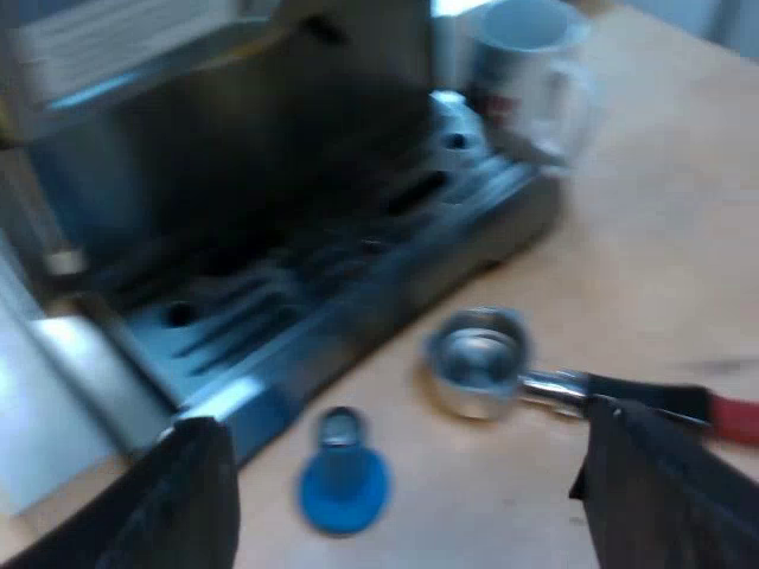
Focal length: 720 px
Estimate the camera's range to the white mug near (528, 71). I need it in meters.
0.512
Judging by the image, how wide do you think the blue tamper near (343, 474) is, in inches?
1.9
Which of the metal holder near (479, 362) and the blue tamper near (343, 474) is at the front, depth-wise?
blue tamper
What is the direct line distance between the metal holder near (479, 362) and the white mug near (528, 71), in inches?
8.7
